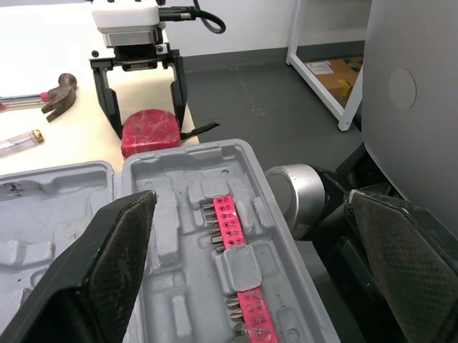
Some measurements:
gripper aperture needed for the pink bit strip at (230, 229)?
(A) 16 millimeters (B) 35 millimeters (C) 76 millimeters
(A)

